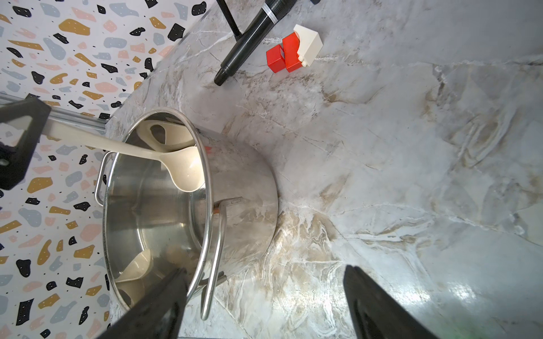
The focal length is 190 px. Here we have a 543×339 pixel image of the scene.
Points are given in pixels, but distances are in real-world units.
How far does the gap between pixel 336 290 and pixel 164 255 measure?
306 millimetres

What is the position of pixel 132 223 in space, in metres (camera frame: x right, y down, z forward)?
(-0.244, 0.094, 0.343)

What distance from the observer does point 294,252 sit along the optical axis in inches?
12.49

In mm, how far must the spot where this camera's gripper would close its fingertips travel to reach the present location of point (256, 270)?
284

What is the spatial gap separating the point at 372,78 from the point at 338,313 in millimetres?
323

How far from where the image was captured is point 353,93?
0.952 ft

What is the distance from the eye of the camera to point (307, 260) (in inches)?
12.01

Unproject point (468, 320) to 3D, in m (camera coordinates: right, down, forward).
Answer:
(0.221, 0.156, 0.208)

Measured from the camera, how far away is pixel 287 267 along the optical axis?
32.0cm

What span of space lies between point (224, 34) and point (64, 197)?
2.438 ft

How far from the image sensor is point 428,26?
0.820ft

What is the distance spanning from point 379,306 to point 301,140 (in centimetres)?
27.6

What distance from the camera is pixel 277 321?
1.053 feet

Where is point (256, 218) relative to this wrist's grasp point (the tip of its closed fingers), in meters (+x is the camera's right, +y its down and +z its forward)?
(-0.016, 0.017, 0.180)

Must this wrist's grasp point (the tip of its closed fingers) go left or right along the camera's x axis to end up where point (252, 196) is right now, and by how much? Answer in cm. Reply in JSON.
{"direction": "left", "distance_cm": 2.1}

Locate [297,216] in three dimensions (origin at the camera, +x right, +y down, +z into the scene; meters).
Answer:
(0.051, 0.075, 0.320)

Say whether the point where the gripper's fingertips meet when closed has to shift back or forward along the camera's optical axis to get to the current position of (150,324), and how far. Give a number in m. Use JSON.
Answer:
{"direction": "back", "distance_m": 0.029}

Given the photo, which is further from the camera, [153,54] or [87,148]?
[87,148]

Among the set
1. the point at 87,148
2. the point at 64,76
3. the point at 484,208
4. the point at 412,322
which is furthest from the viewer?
the point at 87,148

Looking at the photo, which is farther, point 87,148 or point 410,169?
point 87,148

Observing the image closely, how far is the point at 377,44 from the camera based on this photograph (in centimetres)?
27.9

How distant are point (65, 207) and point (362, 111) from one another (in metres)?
0.933

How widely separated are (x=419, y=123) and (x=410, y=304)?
213mm

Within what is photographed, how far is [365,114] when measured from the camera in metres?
0.280

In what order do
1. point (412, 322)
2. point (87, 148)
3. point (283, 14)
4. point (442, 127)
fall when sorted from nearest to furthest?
point (412, 322)
point (442, 127)
point (283, 14)
point (87, 148)

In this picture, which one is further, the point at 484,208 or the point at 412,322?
the point at 484,208

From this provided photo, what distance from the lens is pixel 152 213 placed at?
370mm
